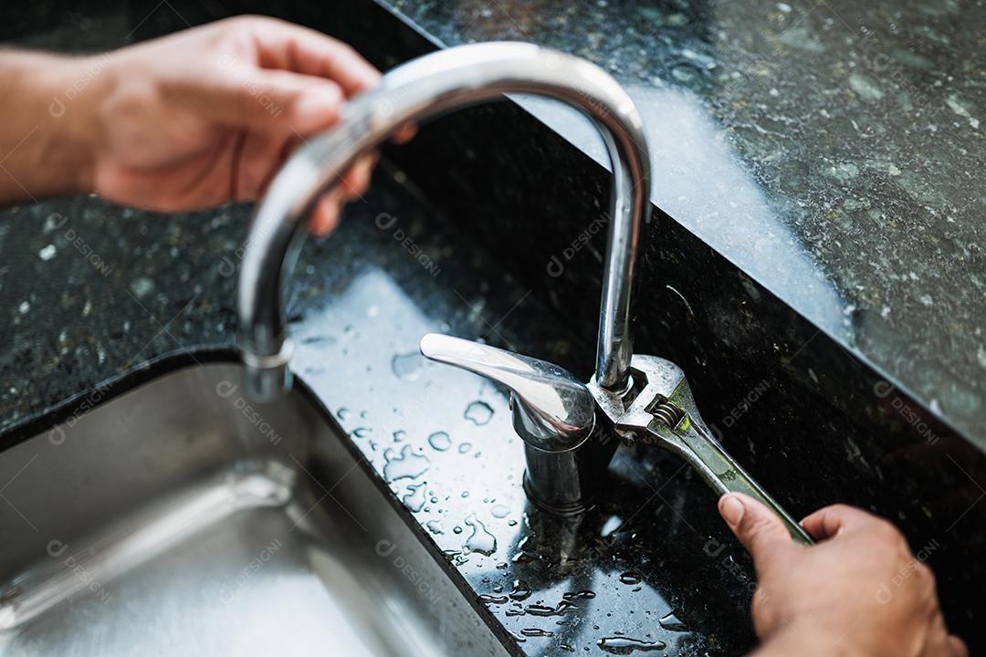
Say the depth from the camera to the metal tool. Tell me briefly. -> The metal tool sits about 28.8 inches away.
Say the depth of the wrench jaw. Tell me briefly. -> The wrench jaw sits about 29.3 inches away.
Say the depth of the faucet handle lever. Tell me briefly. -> The faucet handle lever sits about 28.0 inches away.
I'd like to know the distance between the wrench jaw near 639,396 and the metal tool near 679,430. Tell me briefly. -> Roughly 1.1 inches.
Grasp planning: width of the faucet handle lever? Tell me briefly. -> It measures about 1.5 inches.
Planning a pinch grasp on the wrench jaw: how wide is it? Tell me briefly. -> It's about 1.9 inches across.
